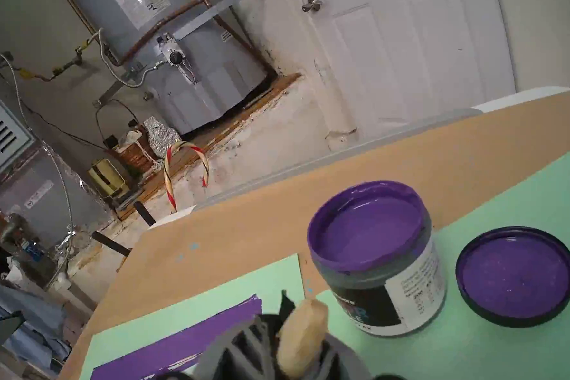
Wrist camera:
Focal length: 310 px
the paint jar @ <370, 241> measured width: 6.2 cm
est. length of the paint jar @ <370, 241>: 9.8 cm
